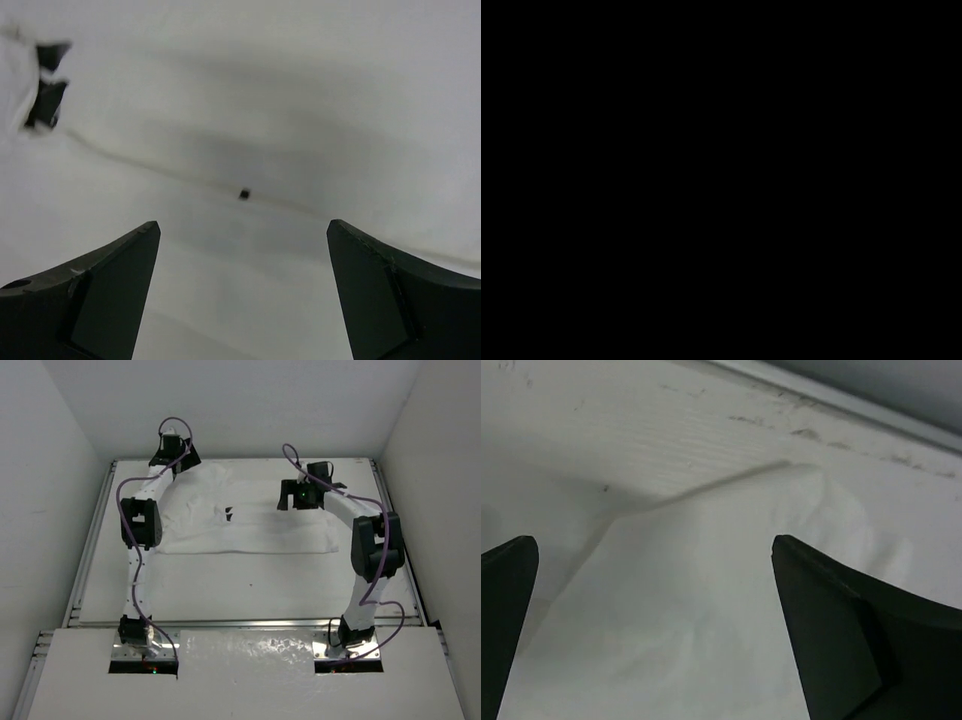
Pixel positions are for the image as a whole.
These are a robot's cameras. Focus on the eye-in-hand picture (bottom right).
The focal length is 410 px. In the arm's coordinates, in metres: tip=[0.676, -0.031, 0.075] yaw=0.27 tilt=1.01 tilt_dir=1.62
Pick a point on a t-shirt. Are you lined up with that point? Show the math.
T-shirt: pixel (697, 598)
Going straight down, the gripper lands at: (623, 542)
Offset right in the picture: about 0.040 m
Offset up in the picture: about -0.030 m
Picture right, in the arm's axes = (cos(yaw), sin(yaw)) = (cos(0.27), sin(0.27)) = (0.964, 0.267)
Picture up, in the arm's axes = (-sin(yaw), cos(yaw)) = (-0.267, 0.964)
Move = offset right * picture right + offset up * picture up = 0.040 * (0.964, 0.267) + (-0.030) * (-0.267, 0.964) = (0.047, -0.018) m
Target = tip + move = (0.676, -0.031) + (0.047, -0.018) = (0.723, -0.049) m
Distance to move = sqrt(0.047^2 + (-0.018)^2) = 0.050 m
Lined up (within 0.02 m)? 0.050 >= 0.02, so no
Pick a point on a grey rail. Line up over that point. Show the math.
Grey rail: pixel (749, 360)
Going straight down, the gripper lands at: (623, 542)
Offset right in the picture: about 0.078 m
Offset up in the picture: about 0.107 m
Picture right, in the arm's axes = (cos(yaw), sin(yaw)) = (cos(0.27), sin(0.27)) = (0.964, 0.267)
Picture up, in the arm's axes = (-sin(yaw), cos(yaw)) = (-0.267, 0.964)
Move = offset right * picture right + offset up * picture up = 0.078 * (0.964, 0.267) + 0.107 * (-0.267, 0.964) = (0.047, 0.124) m
Target = tip + move = (0.676, -0.031) + (0.047, 0.124) = (0.723, 0.093) m
Distance to move = sqrt(0.047^2 + 0.124^2) = 0.133 m
Lined up before moving (within 0.02 m)? 0.133 >= 0.02, so no
